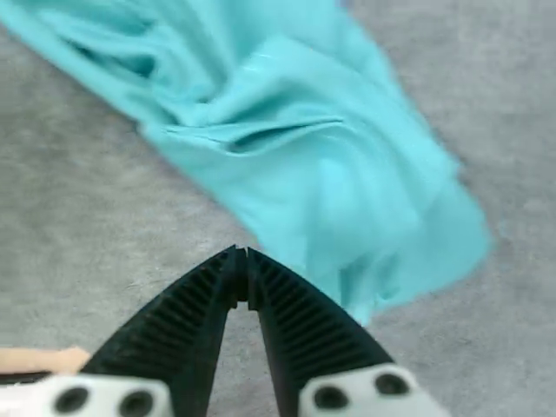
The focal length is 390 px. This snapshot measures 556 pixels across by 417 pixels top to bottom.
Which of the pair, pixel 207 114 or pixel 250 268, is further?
pixel 207 114

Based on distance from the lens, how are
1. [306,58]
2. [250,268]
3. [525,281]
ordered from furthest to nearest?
1. [525,281]
2. [306,58]
3. [250,268]

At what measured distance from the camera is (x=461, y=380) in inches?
10.38

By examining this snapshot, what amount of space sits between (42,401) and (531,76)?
226mm

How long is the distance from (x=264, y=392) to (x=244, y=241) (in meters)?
0.112

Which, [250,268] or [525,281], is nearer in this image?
[250,268]

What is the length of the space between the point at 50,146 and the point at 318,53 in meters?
0.137

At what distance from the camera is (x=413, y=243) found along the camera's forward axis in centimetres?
21.7

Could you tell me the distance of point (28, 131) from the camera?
0.634 feet

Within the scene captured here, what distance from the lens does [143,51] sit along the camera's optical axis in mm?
178

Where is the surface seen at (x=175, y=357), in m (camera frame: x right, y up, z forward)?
(-0.021, -0.033, 0.085)

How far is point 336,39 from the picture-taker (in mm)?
181

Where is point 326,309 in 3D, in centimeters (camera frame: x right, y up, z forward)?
(1.4, -2.8, 10.3)

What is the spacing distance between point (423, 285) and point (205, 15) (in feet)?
0.606

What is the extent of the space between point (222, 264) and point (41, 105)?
0.436ft

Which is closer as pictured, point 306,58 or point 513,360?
point 306,58

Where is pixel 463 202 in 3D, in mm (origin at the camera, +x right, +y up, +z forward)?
(103, 0, 212)

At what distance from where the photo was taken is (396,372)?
0.079 meters

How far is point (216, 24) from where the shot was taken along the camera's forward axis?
6.88 inches

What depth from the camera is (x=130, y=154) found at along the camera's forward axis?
19.9 centimetres

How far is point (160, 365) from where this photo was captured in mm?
83

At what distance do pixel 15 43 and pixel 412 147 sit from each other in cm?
19.2

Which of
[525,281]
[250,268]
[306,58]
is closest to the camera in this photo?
[250,268]
